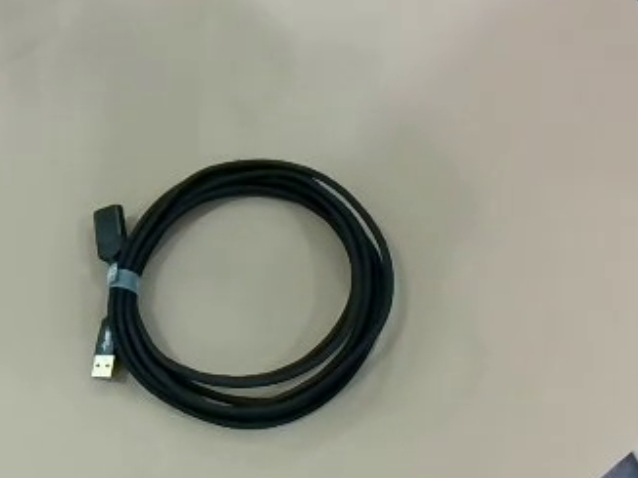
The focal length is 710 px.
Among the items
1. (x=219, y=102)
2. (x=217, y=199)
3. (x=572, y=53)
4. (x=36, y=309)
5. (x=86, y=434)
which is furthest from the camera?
(x=572, y=53)

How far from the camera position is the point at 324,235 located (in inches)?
15.90

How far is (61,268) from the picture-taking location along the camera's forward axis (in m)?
0.39

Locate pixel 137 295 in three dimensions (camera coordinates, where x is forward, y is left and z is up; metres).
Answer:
(0.383, 0.101, -0.031)

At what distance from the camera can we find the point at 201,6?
1.548 feet

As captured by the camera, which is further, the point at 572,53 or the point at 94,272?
the point at 572,53

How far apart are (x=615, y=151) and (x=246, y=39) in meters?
0.25

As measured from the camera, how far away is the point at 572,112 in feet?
1.48

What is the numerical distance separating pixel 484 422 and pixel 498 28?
0.889ft

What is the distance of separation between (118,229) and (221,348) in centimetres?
8.9

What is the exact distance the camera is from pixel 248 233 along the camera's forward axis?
40.2 centimetres

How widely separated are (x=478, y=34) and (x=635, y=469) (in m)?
1.05

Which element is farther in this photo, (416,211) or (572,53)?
(572,53)

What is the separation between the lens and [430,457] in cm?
35.6

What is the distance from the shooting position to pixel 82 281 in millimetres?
386

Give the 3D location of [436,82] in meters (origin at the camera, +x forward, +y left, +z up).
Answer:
(0.452, -0.078, 0.102)

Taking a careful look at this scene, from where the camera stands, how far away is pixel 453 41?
467 mm

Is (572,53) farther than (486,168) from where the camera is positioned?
Yes

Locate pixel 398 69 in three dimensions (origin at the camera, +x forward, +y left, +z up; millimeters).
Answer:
(455, -54, 111)

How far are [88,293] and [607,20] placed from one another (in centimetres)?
41.5

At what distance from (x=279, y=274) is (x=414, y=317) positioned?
0.257 feet

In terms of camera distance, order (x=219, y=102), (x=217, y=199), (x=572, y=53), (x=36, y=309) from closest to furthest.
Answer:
1. (x=36, y=309)
2. (x=217, y=199)
3. (x=219, y=102)
4. (x=572, y=53)

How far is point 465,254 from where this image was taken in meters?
0.40
